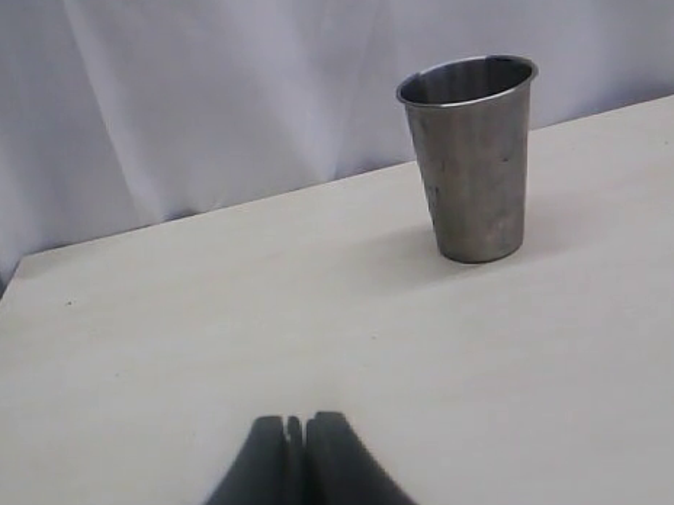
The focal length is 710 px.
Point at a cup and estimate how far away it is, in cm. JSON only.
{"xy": [472, 155], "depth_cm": 45.8}
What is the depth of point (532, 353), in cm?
41.5
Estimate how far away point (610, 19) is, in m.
0.65
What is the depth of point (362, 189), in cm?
66.3
